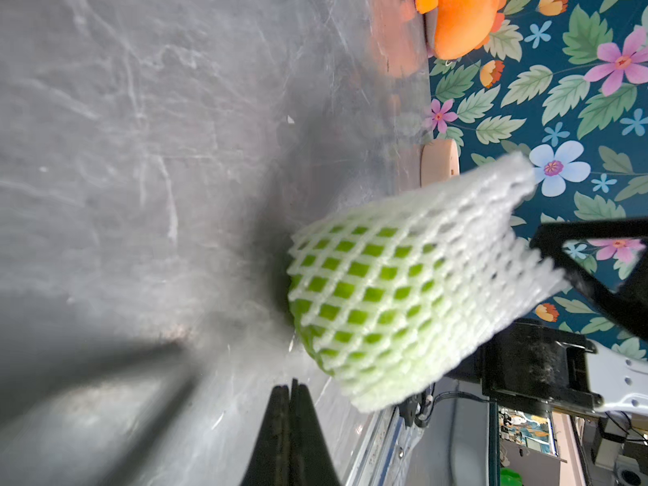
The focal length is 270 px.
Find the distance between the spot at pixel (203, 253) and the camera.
~10.1cm

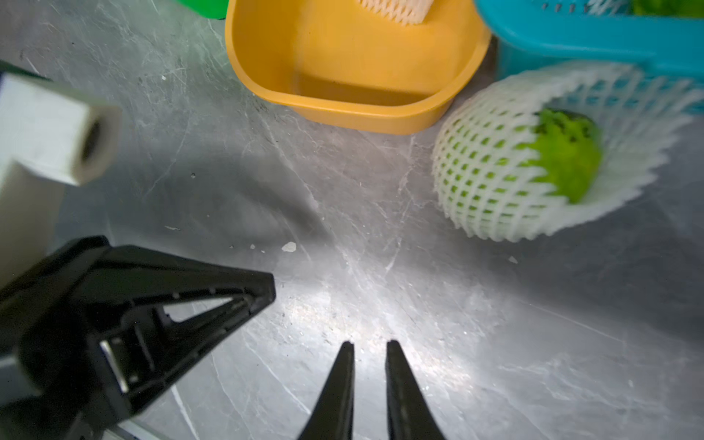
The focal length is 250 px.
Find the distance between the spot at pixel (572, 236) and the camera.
~17.2cm

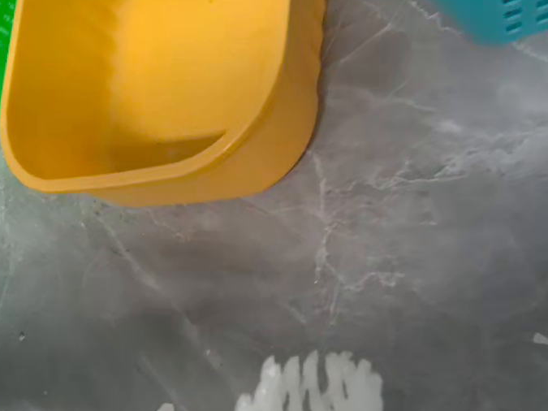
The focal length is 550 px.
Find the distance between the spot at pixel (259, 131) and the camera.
~22.2cm

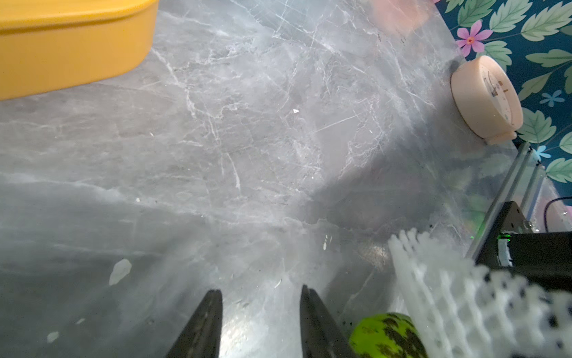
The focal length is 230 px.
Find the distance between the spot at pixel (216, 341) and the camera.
~8.5cm

